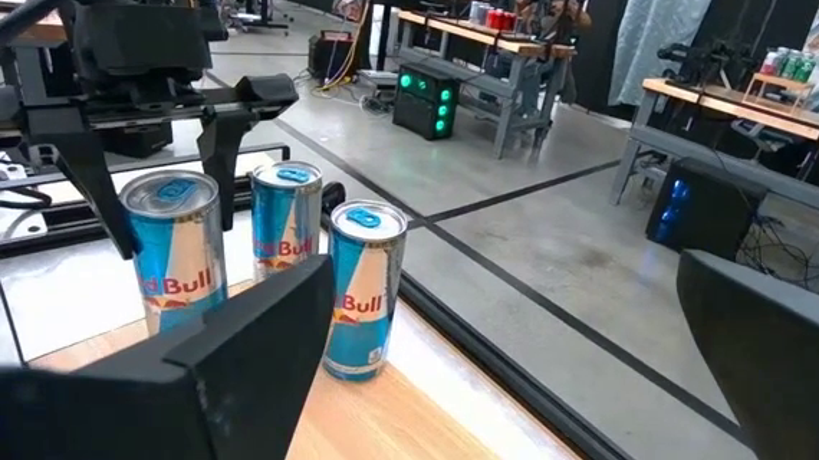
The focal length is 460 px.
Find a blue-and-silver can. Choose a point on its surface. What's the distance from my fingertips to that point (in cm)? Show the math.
Where the fingertips would meet: pixel (504, 281), depth ≈ 10.9 cm
Blue-and-silver can: pixel (368, 223), depth ≈ 32.1 cm
Ahead = object depth - fingertip depth = 32.1 - 10.9 = 21.2 cm
Right of the fingertips ≈ -7.4 cm
Down from the fingertips ≈ -0.4 cm
Distance = √(ahead² + right² + down²) = √(21.2² + (-7.4)² + (-0.4)²) = 22.5 cm
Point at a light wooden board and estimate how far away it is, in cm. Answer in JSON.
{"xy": [461, 29], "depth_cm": 351.4}
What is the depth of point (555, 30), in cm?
353.3
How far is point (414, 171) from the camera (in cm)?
301.9
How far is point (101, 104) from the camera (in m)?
0.260
